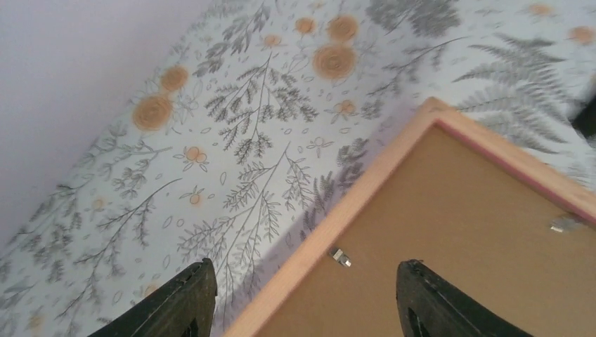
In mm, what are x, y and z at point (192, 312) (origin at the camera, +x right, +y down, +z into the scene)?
(-27, 37, 77)

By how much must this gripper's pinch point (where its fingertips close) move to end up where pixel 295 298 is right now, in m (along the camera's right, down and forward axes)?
(-0.004, 0.056, 0.115)

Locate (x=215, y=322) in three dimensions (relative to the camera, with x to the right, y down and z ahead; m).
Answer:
(-0.061, 0.113, 0.220)

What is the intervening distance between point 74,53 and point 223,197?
0.163 m

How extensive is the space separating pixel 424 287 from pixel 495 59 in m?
0.276

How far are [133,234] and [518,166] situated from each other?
11.89 inches

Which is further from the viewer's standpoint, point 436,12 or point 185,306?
point 436,12

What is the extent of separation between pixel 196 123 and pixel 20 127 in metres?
0.129

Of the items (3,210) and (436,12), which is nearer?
(3,210)

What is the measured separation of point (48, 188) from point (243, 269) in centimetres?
19.6

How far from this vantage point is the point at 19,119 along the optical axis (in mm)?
226

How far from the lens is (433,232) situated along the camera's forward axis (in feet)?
0.707

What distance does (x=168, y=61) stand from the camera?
0.312 m

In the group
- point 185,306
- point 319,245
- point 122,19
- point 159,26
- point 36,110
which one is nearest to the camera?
point 185,306

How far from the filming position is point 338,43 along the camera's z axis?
0.970 ft

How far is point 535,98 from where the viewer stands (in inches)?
9.97

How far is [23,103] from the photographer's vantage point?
22.3cm

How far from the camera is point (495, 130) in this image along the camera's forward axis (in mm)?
248

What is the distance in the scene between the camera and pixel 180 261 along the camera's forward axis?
23.9 cm

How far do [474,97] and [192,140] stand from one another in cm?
25.1

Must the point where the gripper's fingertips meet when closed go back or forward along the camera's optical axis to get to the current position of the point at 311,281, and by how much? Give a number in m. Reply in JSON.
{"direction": "forward", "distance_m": 0.118}

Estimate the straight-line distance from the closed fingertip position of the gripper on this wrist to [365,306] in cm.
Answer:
13.1

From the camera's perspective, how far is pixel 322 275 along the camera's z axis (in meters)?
0.214

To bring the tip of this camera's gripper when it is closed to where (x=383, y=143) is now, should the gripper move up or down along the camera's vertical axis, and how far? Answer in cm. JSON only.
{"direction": "up", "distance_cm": 5.5}

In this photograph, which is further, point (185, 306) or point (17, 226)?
point (17, 226)

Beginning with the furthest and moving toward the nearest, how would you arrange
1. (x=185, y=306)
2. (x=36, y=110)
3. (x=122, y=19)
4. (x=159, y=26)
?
1. (x=159, y=26)
2. (x=122, y=19)
3. (x=36, y=110)
4. (x=185, y=306)

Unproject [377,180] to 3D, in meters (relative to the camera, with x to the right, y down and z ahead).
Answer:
(0.058, 0.009, 0.224)
